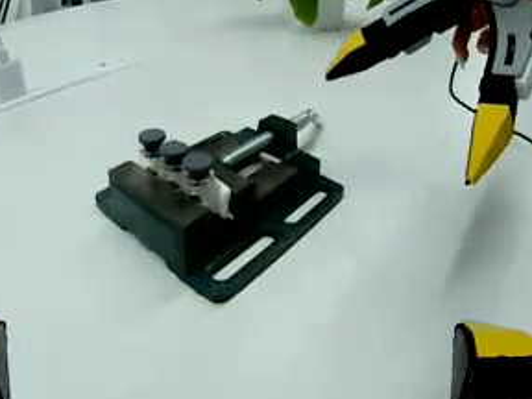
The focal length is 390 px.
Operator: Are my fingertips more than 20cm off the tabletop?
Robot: No.
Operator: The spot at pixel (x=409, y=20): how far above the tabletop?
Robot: Approximately 14cm.
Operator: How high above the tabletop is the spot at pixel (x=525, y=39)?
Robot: Approximately 16cm.
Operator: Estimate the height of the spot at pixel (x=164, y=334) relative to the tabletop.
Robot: Approximately 0cm.
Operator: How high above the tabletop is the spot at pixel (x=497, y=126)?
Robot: Approximately 11cm.
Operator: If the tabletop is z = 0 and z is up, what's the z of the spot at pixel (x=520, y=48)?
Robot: Approximately 15cm.
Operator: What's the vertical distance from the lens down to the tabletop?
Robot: Approximately 19cm.
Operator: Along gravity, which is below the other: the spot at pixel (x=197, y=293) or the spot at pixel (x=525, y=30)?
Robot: The spot at pixel (x=197, y=293).
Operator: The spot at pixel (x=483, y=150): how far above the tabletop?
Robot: Approximately 10cm.
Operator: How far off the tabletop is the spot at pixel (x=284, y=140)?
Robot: Approximately 3cm.
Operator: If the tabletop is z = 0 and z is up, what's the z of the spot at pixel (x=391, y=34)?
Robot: Approximately 13cm.
